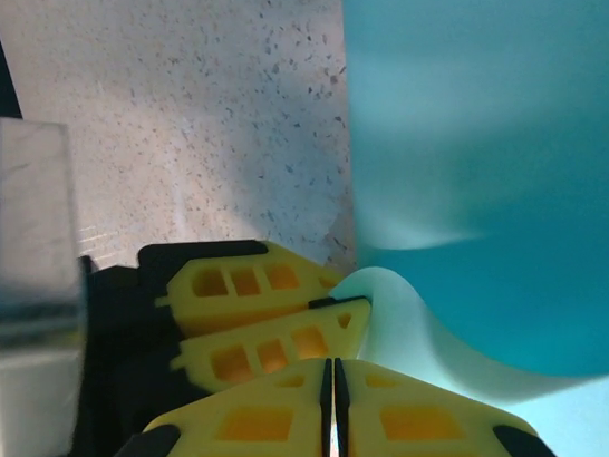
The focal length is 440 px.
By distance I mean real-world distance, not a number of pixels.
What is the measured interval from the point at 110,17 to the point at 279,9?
0.16 m

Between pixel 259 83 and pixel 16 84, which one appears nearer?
pixel 259 83

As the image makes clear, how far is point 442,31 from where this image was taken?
99 millimetres

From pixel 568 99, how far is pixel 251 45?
0.11 metres

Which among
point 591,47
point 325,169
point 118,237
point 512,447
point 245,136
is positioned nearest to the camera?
point 512,447

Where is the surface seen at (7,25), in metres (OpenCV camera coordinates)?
(-0.318, -0.218, 0.475)

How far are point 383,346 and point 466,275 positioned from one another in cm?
3.8

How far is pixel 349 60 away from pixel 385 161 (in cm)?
3.1

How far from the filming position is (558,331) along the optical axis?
9.9 centimetres

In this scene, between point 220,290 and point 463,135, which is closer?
point 463,135

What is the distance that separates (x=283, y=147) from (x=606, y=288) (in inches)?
4.31

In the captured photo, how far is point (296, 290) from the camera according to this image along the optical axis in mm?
134

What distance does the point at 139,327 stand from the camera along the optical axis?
0.365 feet

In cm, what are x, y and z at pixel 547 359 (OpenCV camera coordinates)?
(5.9, 3.2, 10.3)

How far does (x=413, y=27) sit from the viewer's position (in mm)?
105

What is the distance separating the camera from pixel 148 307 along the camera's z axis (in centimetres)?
11.4

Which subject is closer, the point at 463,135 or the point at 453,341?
the point at 463,135

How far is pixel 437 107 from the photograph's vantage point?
10.6cm

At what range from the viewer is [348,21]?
0.392 feet

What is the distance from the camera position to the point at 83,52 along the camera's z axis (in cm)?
30.6

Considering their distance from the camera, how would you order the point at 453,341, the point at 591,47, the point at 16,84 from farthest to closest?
the point at 16,84
the point at 453,341
the point at 591,47

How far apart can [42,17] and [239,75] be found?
29.0 cm

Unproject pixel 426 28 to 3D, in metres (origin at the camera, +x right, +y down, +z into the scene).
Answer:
(0.029, -0.048, 0.102)
